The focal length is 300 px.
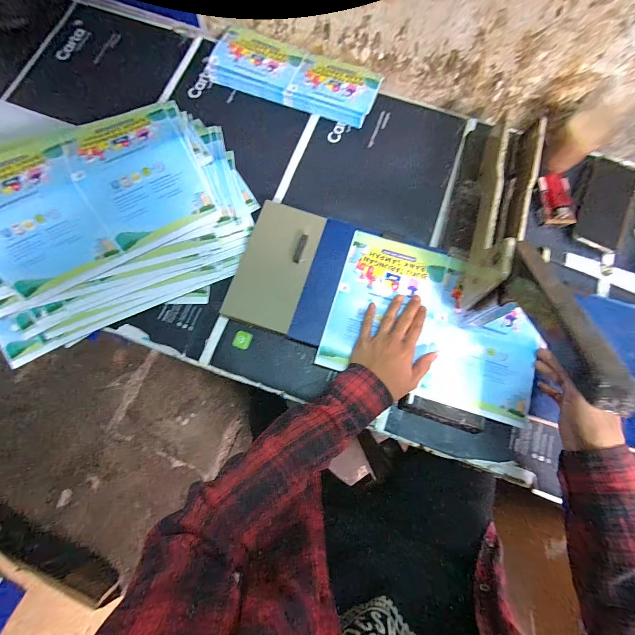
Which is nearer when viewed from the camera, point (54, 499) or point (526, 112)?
point (526, 112)

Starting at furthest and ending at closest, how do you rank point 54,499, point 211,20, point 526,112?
point 54,499, point 211,20, point 526,112

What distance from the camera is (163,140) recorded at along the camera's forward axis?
430mm

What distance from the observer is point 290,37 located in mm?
582

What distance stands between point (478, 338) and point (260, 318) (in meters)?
0.333

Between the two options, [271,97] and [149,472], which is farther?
[149,472]

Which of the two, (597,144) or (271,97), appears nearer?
(597,144)

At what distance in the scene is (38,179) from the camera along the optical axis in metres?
0.419

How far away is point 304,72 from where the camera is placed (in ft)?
1.888

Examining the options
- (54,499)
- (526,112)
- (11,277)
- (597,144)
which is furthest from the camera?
(54,499)

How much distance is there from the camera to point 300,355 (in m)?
0.474

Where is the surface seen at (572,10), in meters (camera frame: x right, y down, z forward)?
(0.353, -0.424, 0.418)

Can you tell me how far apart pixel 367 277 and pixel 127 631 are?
435 mm

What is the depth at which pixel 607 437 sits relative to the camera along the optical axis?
1.020 ft

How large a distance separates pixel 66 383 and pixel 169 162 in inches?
52.21

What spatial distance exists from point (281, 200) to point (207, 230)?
0.486ft

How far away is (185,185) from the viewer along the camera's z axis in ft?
1.440

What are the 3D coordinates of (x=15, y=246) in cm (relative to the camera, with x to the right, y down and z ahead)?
(-41.2, -9.7, 41.3)

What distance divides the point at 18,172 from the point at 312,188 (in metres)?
0.434

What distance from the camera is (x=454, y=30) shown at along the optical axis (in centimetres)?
48.6

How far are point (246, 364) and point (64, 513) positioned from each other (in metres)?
1.262

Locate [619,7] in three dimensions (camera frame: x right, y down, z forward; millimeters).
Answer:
(399, -410, 400)

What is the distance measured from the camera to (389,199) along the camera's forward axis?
55.7cm
